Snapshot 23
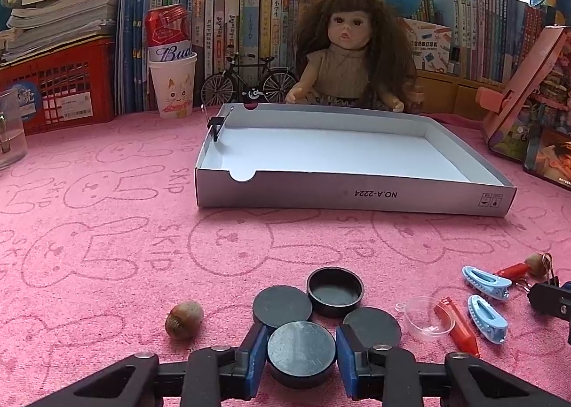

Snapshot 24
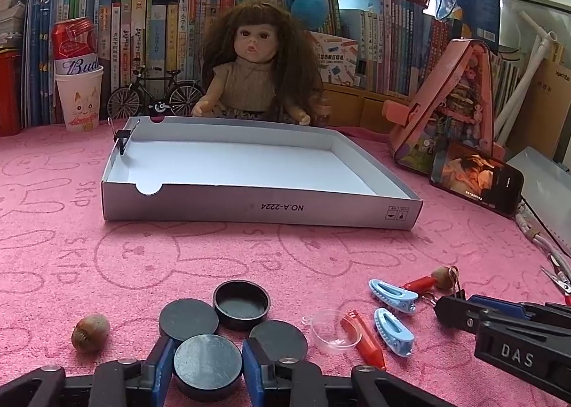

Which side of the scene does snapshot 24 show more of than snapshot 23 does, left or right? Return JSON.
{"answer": "right"}
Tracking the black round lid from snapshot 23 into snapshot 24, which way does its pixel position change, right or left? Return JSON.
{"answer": "left"}
